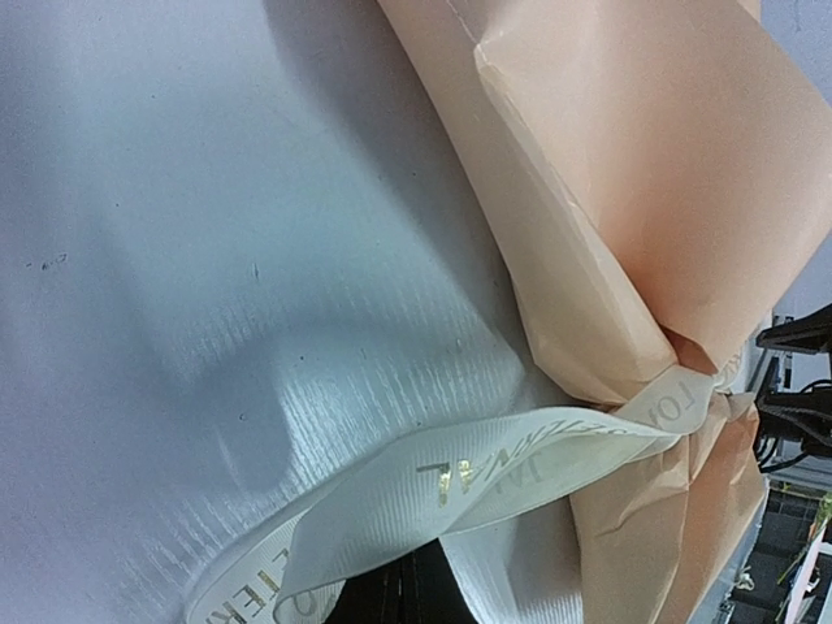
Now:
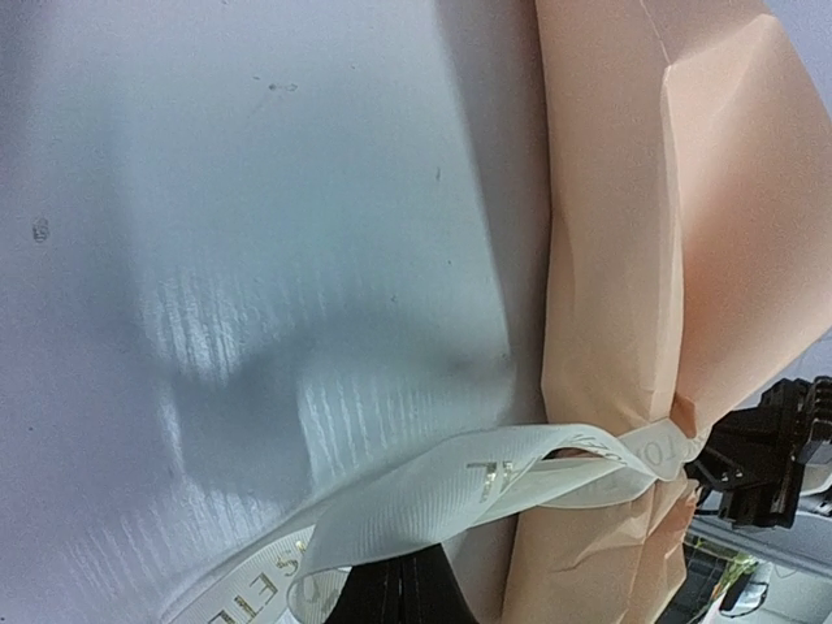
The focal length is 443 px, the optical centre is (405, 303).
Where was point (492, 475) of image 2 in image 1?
moved
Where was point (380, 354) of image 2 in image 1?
[245, 472]
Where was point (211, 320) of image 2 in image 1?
[70, 483]
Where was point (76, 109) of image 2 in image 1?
out of view
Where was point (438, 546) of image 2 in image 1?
on the gripper
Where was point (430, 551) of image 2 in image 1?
on the gripper
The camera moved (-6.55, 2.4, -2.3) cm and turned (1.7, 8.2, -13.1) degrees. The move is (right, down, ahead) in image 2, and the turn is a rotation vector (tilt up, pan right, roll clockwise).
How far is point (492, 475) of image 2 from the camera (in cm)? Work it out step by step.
Same point in image 1: it moved, so can't triangulate
Estimated depth ≈ 8.8 cm
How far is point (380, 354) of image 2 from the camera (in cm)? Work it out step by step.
Same point in image 1: (245, 472)
Lens distortion: too large to triangulate
Estimated depth ≈ 13.0 cm
